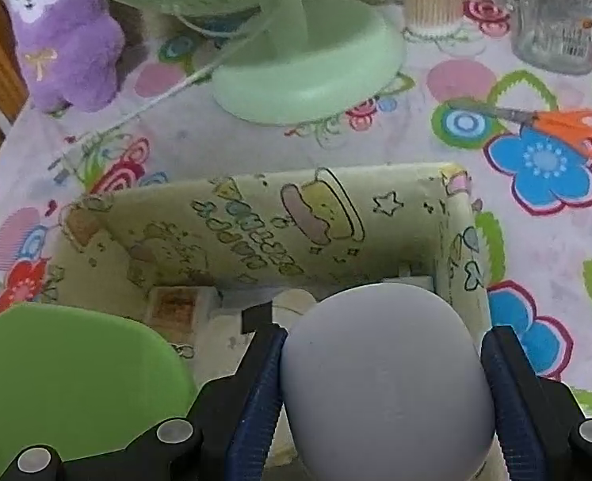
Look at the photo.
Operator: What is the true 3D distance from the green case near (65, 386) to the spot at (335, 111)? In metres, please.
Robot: 0.299 m.
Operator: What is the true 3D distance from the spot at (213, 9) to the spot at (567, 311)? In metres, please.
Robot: 0.291 m.
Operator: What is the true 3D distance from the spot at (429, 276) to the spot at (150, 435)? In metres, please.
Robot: 0.188 m.
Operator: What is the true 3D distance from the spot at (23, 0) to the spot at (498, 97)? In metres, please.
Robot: 0.449 m.
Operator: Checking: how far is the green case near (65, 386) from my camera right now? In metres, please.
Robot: 0.127 m.
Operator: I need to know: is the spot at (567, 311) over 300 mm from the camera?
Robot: No.
